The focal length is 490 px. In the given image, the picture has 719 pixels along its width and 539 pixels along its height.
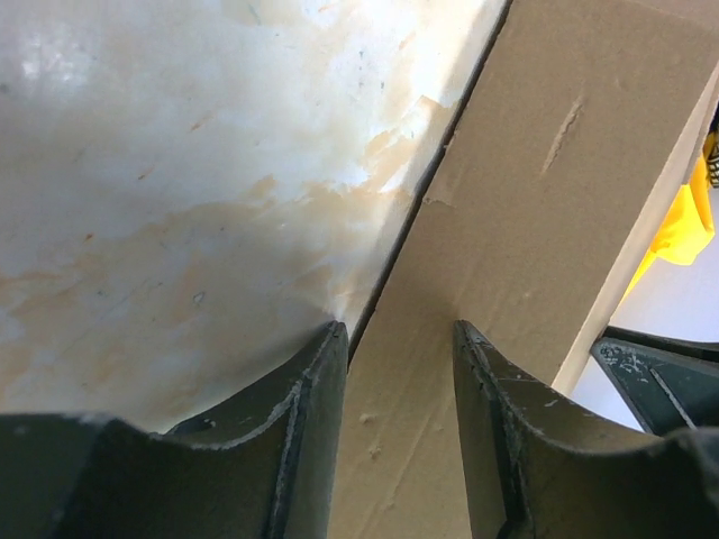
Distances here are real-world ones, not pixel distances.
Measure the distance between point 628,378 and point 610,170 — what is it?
20.0 centimetres

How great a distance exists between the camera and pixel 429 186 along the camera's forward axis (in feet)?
0.502

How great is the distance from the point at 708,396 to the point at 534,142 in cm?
22.4

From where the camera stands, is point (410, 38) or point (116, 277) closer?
point (116, 277)

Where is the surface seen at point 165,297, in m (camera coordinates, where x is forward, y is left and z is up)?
(0.096, 0.037, -0.005)

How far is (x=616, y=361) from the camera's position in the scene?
11.11 inches

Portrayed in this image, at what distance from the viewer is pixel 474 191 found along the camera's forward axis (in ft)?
0.482

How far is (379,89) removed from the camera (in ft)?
0.385

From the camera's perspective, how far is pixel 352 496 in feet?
0.534

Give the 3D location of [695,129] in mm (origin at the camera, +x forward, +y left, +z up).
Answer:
(140, -103, 43)

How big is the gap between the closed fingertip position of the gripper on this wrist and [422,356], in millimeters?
13

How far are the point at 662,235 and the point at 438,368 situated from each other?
0.483 m

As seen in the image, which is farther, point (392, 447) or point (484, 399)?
point (392, 447)

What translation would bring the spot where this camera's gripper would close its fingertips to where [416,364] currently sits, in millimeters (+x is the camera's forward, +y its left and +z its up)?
(5, -6, -11)

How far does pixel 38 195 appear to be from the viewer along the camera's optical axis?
71mm

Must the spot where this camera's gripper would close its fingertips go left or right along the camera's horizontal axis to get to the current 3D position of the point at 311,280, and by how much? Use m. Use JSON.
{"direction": "left", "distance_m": 0.024}

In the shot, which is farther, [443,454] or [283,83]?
[443,454]

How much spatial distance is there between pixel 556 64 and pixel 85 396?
0.470ft

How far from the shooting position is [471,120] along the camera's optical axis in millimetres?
148

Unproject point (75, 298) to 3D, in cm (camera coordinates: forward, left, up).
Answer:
(8.2, 4.6, -0.5)

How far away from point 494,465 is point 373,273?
85mm

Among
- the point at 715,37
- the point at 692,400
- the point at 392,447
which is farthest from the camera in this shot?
the point at 692,400

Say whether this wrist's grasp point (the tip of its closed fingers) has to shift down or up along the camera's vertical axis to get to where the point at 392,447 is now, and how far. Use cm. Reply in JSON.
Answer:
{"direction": "down", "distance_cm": 3.9}

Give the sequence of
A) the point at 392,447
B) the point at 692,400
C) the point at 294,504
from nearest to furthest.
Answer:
the point at 294,504 < the point at 392,447 < the point at 692,400

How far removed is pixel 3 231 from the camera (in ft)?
0.228

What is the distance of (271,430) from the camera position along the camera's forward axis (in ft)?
0.233

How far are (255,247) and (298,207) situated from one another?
0.046ft
